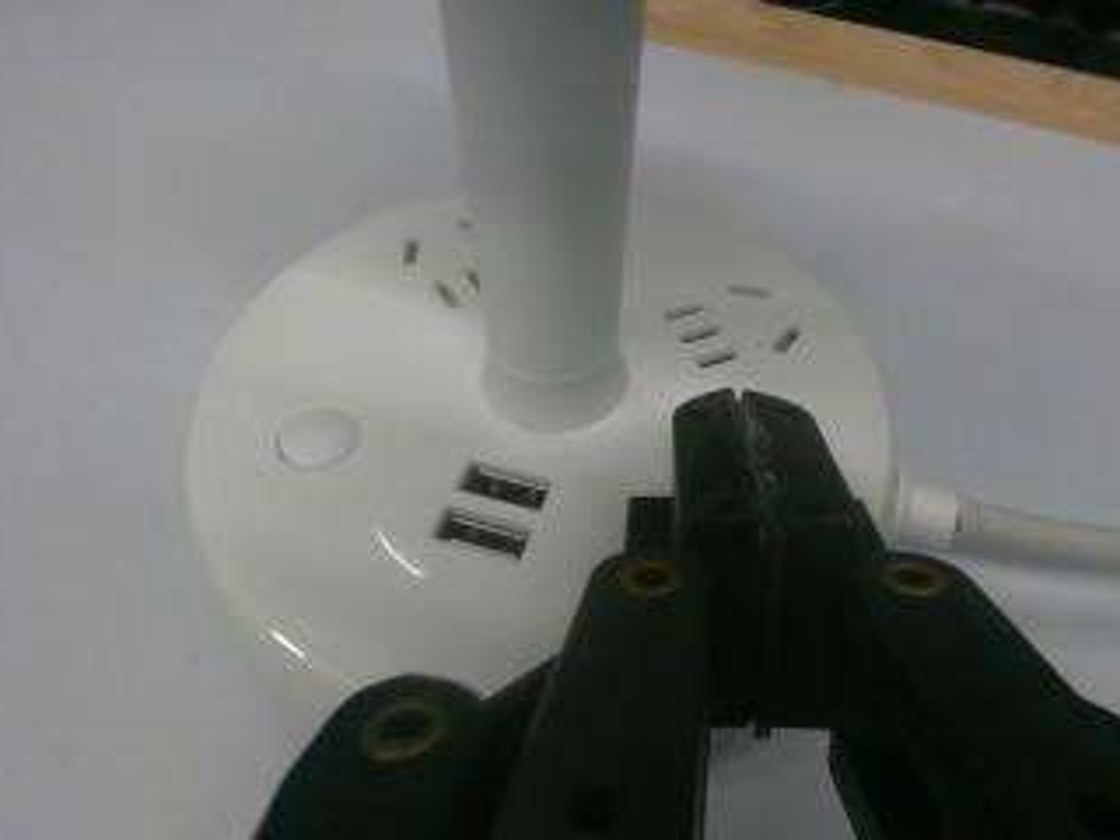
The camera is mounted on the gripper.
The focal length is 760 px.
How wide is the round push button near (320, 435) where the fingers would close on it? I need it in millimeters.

Close to 12 millimeters.

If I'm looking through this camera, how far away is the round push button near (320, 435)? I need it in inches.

Close to 4.7 inches.

